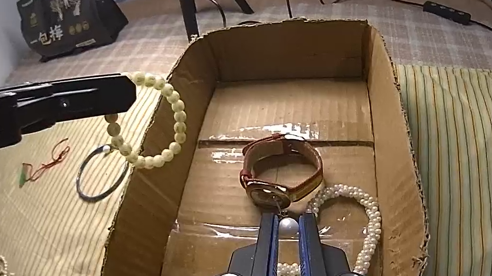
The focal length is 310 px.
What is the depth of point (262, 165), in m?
0.244
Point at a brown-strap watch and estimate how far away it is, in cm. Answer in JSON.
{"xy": [268, 195], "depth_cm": 21.0}
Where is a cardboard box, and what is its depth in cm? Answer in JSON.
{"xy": [320, 81], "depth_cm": 28.9}
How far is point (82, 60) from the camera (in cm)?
42.6
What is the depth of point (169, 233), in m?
0.216
